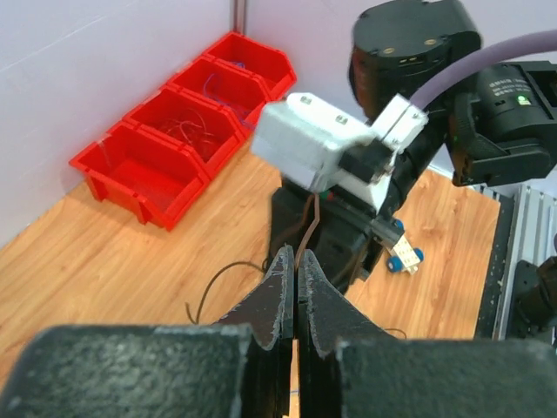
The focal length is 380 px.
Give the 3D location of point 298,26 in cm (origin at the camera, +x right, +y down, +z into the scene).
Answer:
(4.3, -39.1, 80.7)

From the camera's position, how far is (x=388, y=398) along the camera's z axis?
0.030 m

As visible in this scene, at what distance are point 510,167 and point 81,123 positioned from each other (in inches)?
23.79

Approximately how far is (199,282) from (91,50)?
378mm

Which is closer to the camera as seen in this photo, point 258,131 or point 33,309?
point 258,131

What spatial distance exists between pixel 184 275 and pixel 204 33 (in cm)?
50.5

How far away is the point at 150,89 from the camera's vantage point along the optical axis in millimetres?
716

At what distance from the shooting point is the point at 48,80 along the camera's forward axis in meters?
0.526

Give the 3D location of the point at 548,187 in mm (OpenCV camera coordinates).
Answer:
(585, -46, 777)

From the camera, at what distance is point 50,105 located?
1.797ft

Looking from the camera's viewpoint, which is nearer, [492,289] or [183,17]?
[492,289]

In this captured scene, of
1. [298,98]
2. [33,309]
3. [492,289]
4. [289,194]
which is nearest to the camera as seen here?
[298,98]

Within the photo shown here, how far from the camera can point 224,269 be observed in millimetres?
606

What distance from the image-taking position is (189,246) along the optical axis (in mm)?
623

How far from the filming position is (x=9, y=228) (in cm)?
58.0

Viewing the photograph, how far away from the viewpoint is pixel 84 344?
0.112ft

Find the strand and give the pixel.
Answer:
(310, 232)

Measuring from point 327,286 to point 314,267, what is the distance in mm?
16
